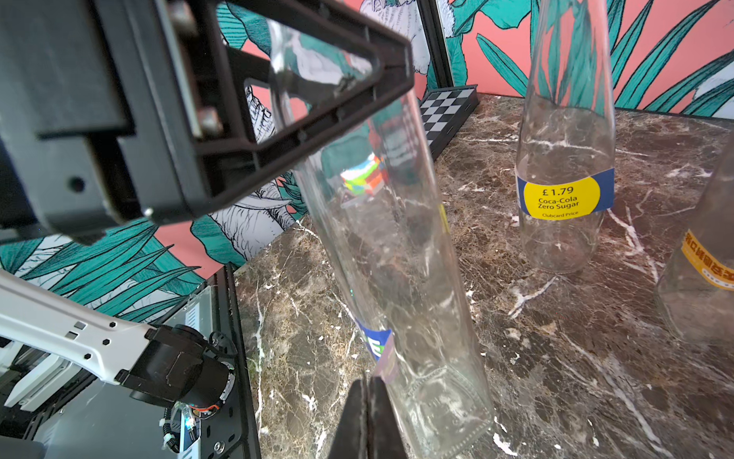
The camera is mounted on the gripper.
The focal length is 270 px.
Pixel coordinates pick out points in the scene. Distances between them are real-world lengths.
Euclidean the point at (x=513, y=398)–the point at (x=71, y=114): 34.0cm
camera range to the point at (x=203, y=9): 6.6cm
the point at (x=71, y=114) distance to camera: 5.4cm
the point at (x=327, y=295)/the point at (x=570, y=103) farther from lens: the point at (x=327, y=295)
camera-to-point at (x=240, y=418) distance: 36.6cm
